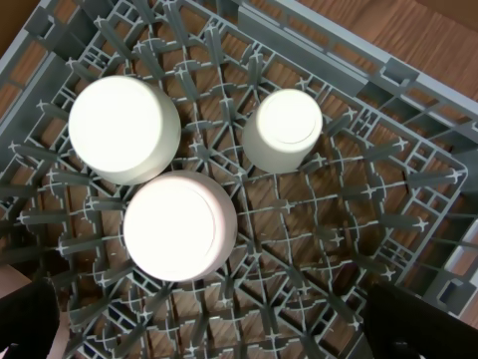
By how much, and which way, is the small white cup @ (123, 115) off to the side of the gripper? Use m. left by 0.087m
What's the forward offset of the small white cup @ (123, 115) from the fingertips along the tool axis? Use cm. approx. 24.4cm
